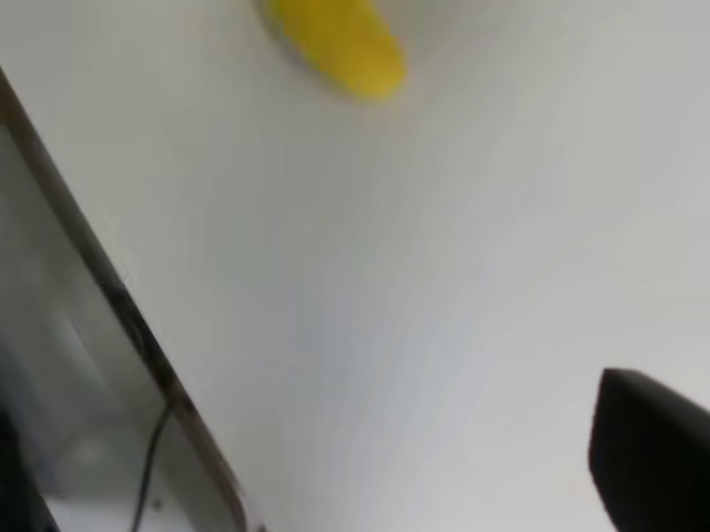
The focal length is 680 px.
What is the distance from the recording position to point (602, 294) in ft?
1.139

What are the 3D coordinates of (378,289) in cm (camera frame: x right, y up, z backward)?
(0.9, -0.5, -35.2)

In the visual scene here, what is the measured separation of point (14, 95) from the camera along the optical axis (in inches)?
14.39

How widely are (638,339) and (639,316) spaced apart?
12 millimetres

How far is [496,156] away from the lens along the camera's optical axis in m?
0.345

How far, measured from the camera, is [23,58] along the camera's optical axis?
0.365m

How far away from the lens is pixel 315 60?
1.130ft

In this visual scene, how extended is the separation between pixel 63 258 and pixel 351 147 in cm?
16.5

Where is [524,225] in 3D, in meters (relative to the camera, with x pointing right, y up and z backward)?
(0.083, 0.028, -0.347)

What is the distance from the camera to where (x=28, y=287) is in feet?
1.213

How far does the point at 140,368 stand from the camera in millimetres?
367

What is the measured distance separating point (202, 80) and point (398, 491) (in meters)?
0.237

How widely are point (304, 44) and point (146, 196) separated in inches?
4.47

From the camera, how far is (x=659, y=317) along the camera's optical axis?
1.138ft

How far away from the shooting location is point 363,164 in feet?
1.150

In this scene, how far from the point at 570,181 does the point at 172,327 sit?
0.220m

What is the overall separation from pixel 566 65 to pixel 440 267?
11.8 cm

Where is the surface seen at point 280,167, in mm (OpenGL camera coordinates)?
(-42, 58, -354)
